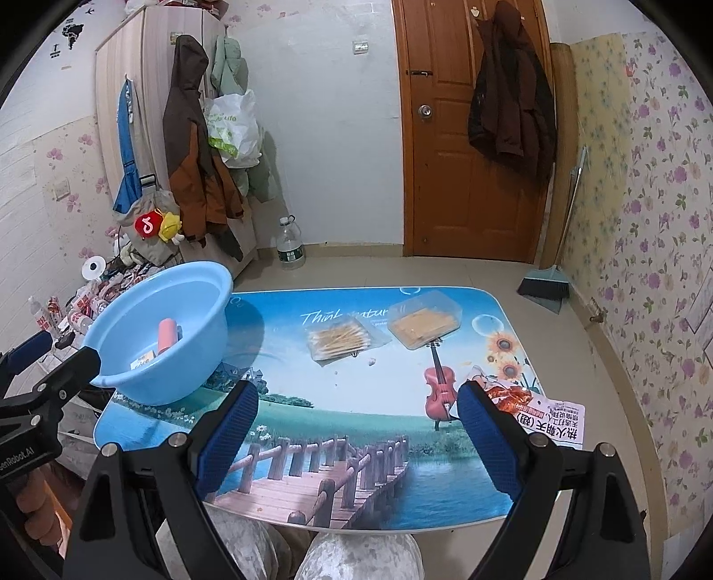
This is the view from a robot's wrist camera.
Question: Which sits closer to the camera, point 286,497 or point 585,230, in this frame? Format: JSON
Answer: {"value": "point 286,497"}

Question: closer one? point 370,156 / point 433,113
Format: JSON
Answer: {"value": "point 433,113"}

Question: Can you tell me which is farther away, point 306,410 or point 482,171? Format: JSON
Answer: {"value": "point 482,171"}

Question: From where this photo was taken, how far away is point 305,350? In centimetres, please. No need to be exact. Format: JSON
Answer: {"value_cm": 35}

